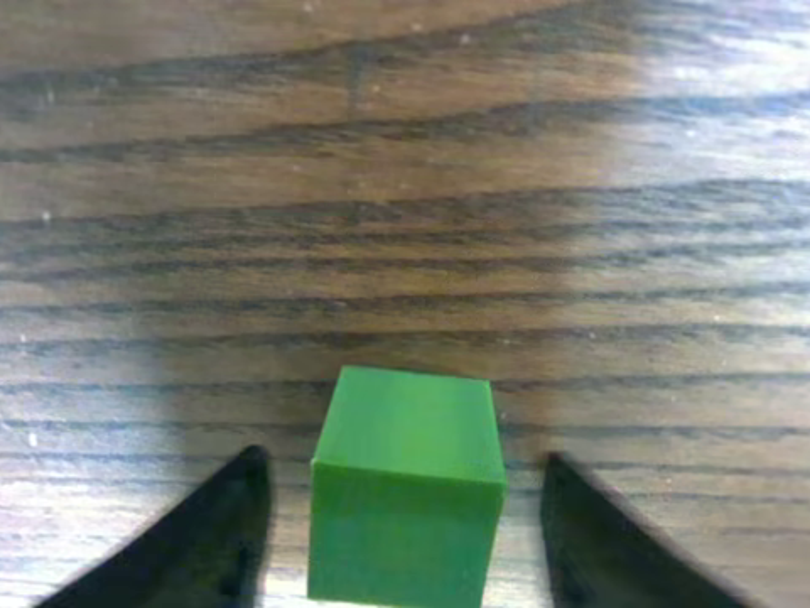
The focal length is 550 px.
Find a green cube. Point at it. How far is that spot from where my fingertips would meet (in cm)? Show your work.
Where the fingertips would meet: pixel (400, 479), depth ≈ 9.9 cm
Green cube: pixel (407, 463), depth ≈ 7.6 cm
Forward = object depth - fingertip depth = 7.6 - 9.9 = -2.3 cm
Right of the fingertips ≈ 0.1 cm
Down from the fingertips ≈ -0.9 cm
Distance = √(forward² + right² + down²) = √((-2.3)² + 0.1² + (-0.9)²) = 2.5 cm
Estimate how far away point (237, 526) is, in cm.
7.1
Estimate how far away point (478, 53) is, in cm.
7.6
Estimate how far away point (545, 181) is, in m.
0.08
